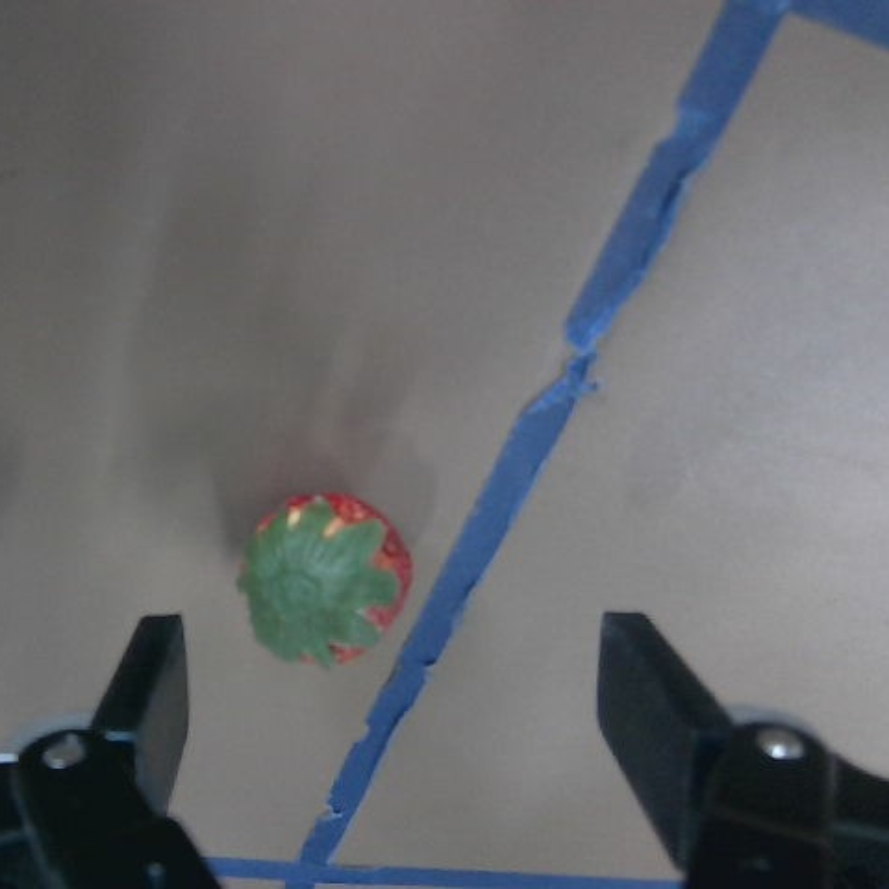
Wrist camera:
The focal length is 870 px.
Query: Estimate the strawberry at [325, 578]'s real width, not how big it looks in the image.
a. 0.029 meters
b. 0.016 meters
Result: a. 0.029 meters
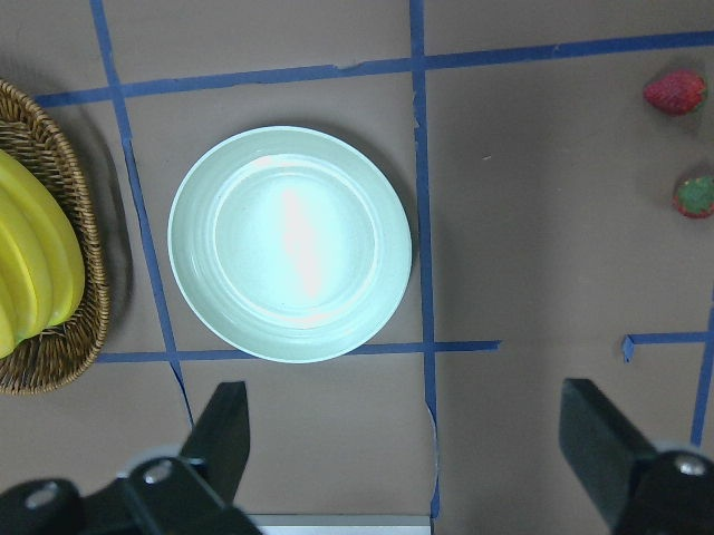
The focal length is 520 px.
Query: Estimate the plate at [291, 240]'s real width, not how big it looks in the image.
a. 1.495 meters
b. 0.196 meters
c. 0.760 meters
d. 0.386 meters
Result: b. 0.196 meters
